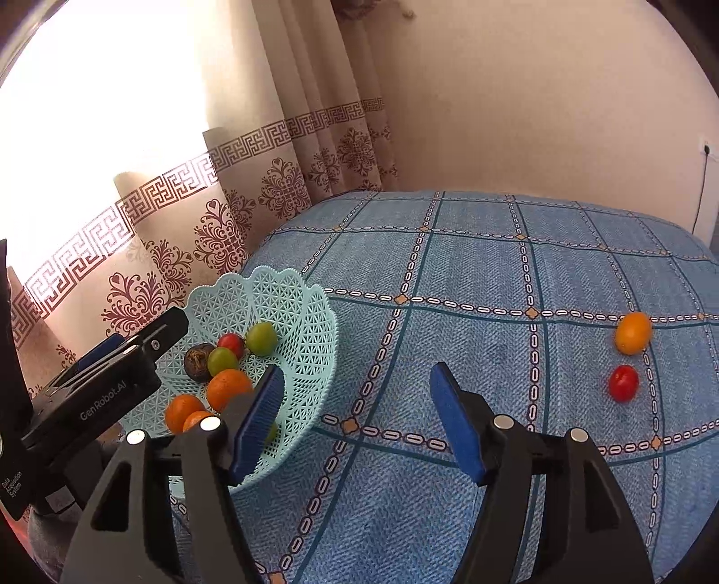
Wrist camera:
In this image, the depth of the spot at (x=368, y=59) is roughly 71.1 cm.
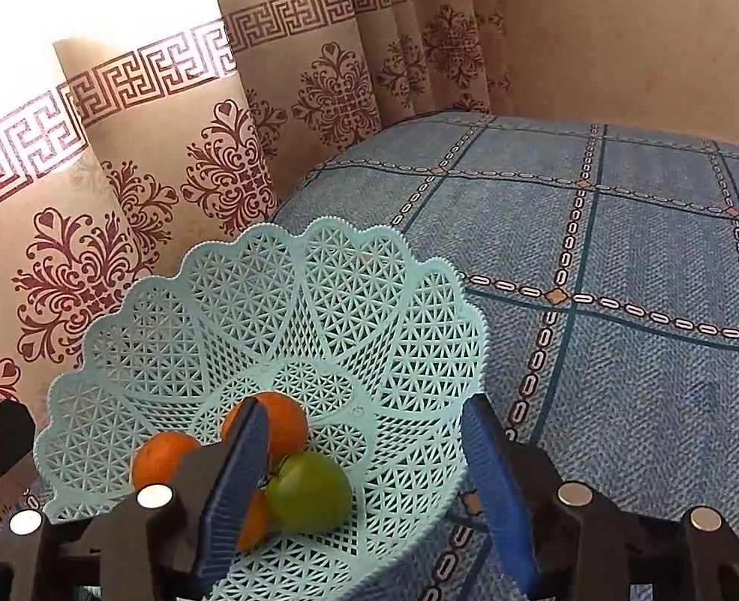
In this image, the depth of the oranges at (x=280, y=424) is roughly 18.9 cm.
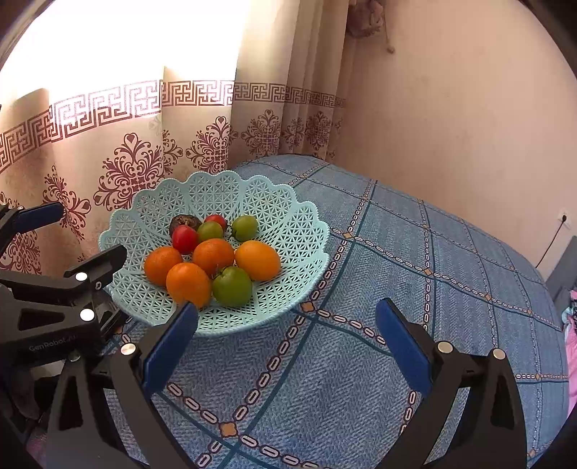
In this image, the depth of the light blue lattice basket at (x=289, y=231) is roughly 24.1 cm.
